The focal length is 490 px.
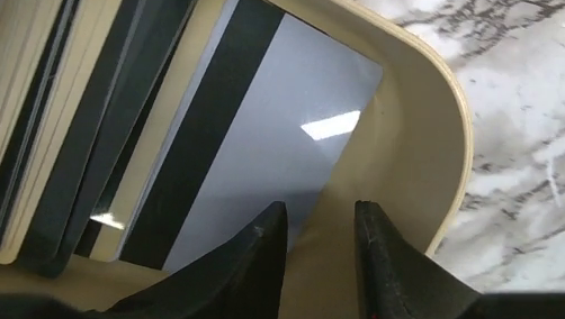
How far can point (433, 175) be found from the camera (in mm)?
141

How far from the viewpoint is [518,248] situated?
0.657 ft

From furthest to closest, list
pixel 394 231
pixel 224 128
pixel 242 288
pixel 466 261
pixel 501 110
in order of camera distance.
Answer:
pixel 466 261, pixel 501 110, pixel 224 128, pixel 394 231, pixel 242 288

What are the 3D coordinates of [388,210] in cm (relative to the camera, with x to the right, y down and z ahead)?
(3.5, 1.7, 15.7)

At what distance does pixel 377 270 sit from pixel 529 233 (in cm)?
14.0

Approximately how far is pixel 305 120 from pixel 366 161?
2.6 centimetres

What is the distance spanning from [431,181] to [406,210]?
0.014 meters

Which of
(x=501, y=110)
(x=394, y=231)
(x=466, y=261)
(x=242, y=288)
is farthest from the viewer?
(x=466, y=261)

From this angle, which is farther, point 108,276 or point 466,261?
point 466,261

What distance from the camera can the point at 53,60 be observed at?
0.387ft

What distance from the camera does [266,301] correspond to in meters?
0.110

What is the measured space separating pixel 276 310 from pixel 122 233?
0.055 m

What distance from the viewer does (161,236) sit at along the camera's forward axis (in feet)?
0.507

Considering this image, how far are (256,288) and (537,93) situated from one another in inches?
5.39

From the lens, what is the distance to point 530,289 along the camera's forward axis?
211mm

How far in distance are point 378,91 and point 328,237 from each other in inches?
2.05

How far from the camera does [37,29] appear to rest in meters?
0.113

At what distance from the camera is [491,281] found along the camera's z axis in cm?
20.3

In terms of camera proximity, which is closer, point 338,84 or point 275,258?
point 275,258

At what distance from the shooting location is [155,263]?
15.8 cm

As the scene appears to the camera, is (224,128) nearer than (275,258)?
No

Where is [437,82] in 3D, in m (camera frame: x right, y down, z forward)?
(0.041, -0.021, 0.126)

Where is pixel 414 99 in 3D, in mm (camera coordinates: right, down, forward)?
(41, -19, 147)
